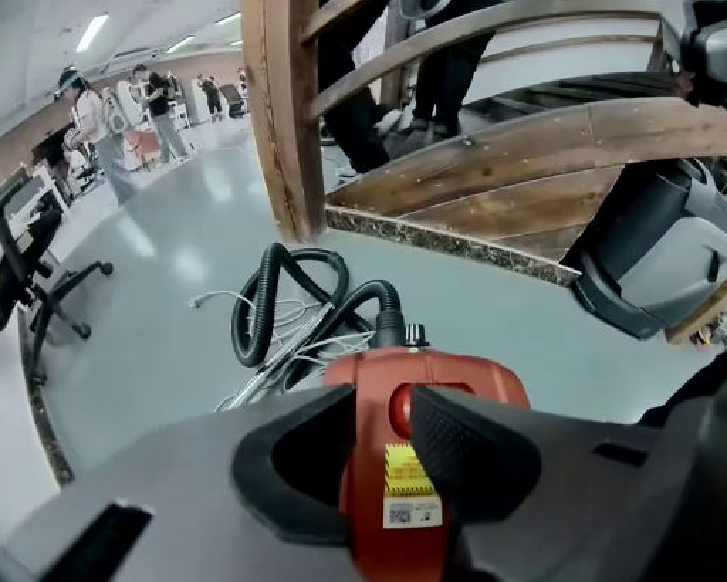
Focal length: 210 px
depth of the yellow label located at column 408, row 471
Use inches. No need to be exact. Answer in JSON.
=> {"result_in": 4}
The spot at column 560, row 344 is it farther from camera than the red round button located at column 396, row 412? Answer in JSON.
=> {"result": true}
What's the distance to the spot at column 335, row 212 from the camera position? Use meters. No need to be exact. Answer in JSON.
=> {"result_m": 0.85}
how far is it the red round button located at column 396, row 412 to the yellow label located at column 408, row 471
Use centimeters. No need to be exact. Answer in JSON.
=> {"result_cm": 3}
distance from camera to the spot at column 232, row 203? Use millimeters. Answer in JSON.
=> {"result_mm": 1068}
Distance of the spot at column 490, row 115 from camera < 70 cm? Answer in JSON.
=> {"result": false}
